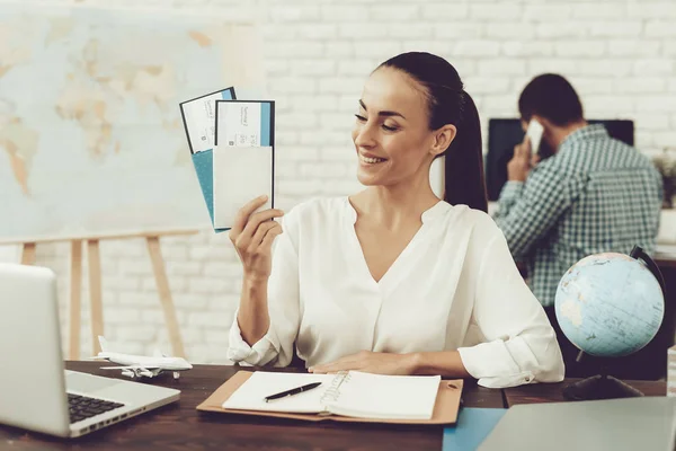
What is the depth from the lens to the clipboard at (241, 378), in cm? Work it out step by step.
Edges: (211, 393), (460, 403)
Physical size parallel to the image plane ≈ 36.3 cm
Apparent size = √((460 - 211)² + (403 - 393)²) = 249 px
Focal length ≈ 770 px
Depth = focal length × physical size / apparent size = 770 × 36.3 / 249 = 112.3 cm
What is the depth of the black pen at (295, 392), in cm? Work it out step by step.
Edges: (264, 400), (322, 383)
Physical size parallel to the image plane ≈ 9.1 cm
Apparent size = √((322 - 264)² + (400 - 383)²) = 60 px
Depth = focal length × physical size / apparent size = 770 × 9.1 / 60 = 116.8 cm
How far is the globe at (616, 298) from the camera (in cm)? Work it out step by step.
Edges: (554, 305), (665, 305)
Physical size parallel to the image plane ≈ 16.7 cm
Apparent size = 665 - 554 = 111 px
Depth = focal length × physical size / apparent size = 770 × 16.7 / 111 = 115.8 cm
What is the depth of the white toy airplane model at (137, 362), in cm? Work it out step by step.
Edges: (98, 342), (192, 368)
Physical size parallel to the image plane ≈ 16.7 cm
Apparent size = √((192 - 98)² + (368 - 342)²) = 98 px
Depth = focal length × physical size / apparent size = 770 × 16.7 / 98 = 131.2 cm
